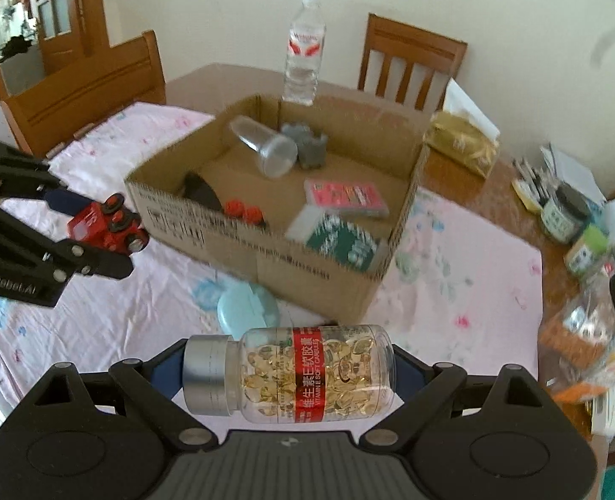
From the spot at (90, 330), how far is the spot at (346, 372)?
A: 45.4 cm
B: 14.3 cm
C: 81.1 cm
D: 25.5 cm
D
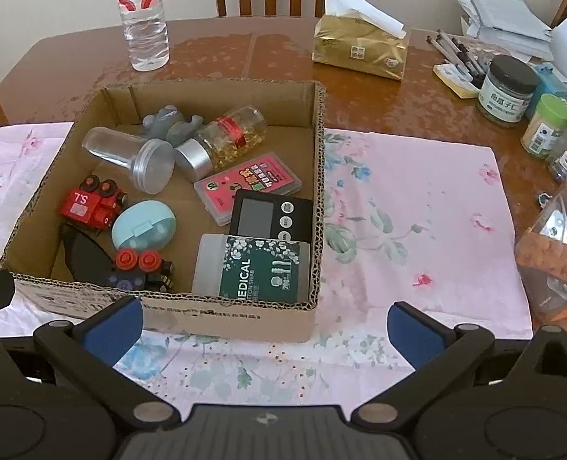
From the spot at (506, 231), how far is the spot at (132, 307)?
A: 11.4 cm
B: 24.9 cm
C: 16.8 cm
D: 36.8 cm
D
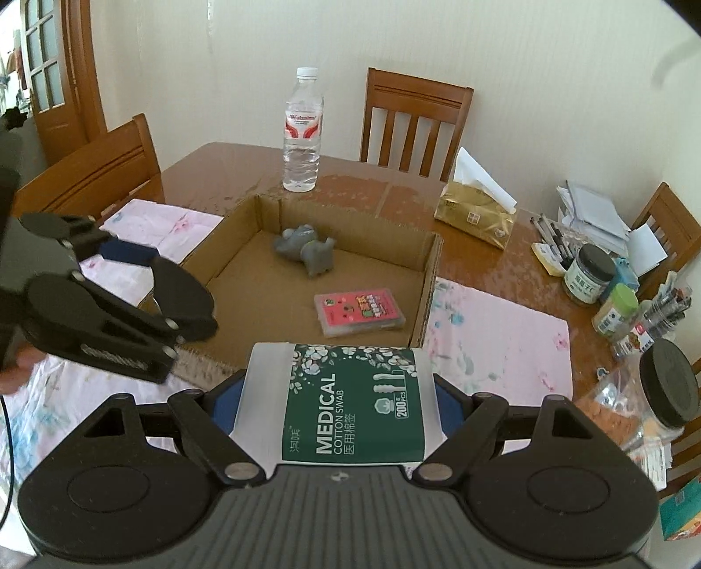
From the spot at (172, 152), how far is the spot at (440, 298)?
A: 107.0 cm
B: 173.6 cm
B
